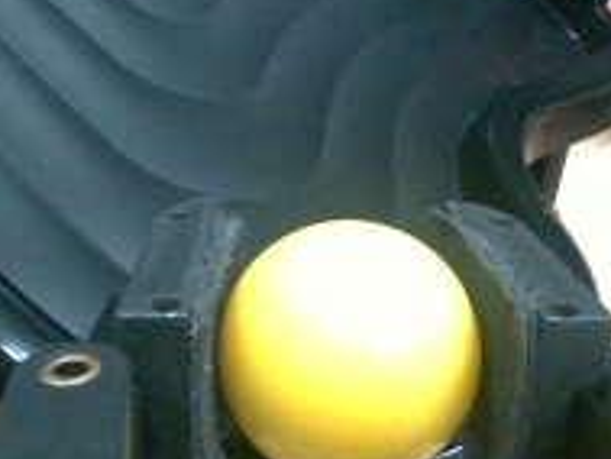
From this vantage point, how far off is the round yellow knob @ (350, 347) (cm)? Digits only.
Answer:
8.0
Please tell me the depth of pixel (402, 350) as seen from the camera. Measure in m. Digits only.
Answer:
0.080
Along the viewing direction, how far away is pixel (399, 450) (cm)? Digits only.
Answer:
8.0
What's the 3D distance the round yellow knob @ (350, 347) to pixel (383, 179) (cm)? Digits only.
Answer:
10.3
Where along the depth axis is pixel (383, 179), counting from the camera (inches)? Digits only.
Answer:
7.0
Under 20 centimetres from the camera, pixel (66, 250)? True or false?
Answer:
true
